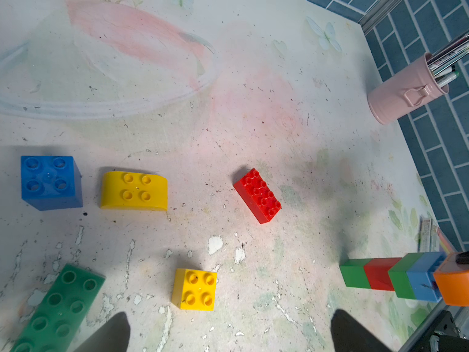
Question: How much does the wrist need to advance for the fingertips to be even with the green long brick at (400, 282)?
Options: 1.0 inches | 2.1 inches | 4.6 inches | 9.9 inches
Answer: 4.6 inches

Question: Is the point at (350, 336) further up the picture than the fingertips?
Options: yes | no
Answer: no

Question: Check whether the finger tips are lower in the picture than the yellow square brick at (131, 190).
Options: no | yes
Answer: yes

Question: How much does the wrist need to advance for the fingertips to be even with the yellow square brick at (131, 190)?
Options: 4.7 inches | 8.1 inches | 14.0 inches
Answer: 4.7 inches

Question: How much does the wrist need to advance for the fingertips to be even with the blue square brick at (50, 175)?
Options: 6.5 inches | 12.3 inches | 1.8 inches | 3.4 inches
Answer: 3.4 inches

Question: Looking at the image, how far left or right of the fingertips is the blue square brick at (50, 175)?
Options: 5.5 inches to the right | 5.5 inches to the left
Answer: 5.5 inches to the left

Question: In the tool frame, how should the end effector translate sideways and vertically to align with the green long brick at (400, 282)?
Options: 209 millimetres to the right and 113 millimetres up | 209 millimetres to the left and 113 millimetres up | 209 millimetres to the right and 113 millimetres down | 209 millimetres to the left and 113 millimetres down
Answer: 209 millimetres to the right and 113 millimetres down

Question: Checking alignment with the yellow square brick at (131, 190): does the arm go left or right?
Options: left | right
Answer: left

